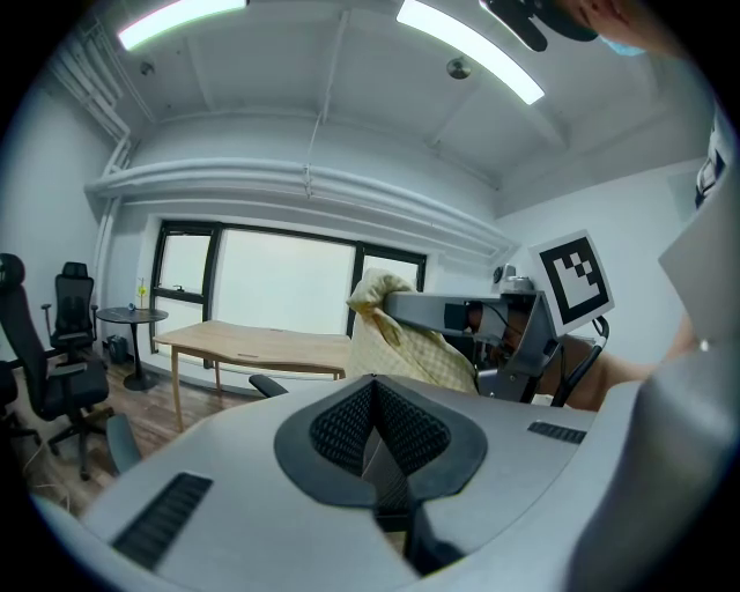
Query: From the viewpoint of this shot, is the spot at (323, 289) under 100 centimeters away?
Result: No.
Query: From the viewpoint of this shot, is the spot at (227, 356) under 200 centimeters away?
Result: Yes.
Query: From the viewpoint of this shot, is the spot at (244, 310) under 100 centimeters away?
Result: No.
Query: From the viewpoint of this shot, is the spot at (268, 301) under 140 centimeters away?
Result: No.
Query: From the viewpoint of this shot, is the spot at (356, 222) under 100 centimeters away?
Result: No.
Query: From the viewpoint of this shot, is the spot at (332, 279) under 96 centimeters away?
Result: No.
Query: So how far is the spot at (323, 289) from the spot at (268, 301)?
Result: 65 centimeters.
